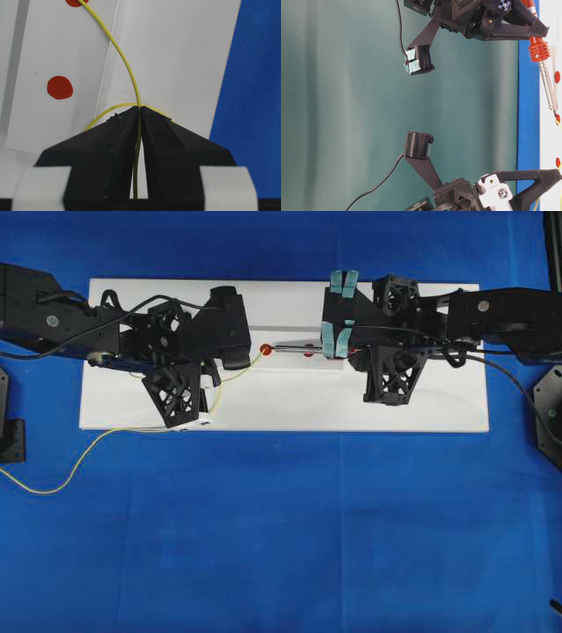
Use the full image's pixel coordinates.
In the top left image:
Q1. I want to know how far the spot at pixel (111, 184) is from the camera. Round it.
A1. 3in

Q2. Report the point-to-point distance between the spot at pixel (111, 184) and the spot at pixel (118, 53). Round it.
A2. 6in

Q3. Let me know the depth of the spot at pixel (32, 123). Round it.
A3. 7in

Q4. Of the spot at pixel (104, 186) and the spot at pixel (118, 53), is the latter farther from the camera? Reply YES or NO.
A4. YES

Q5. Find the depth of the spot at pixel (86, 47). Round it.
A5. 7in

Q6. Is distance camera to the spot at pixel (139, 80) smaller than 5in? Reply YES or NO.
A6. NO

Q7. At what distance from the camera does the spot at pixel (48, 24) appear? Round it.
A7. 7in

